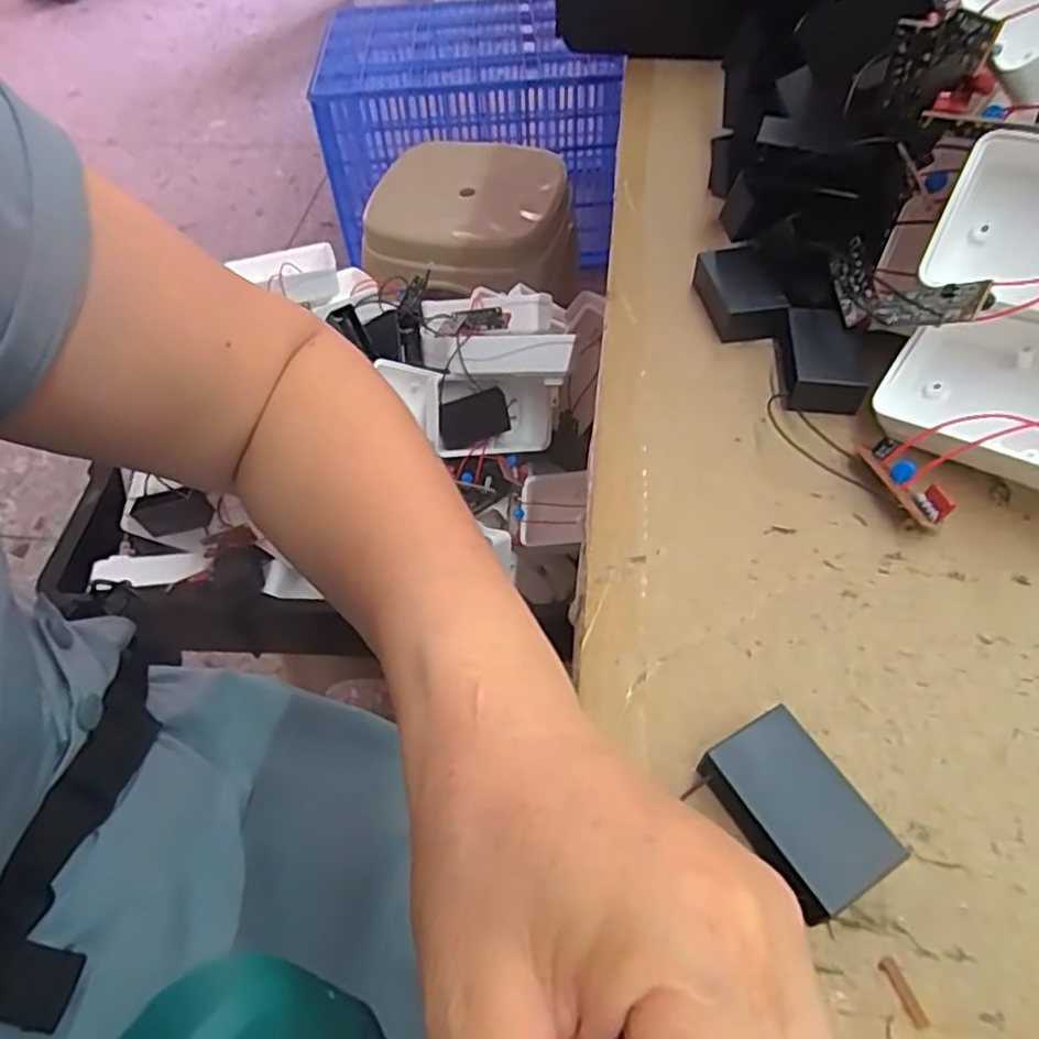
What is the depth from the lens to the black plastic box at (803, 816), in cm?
19.7
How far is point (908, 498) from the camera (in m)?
0.259
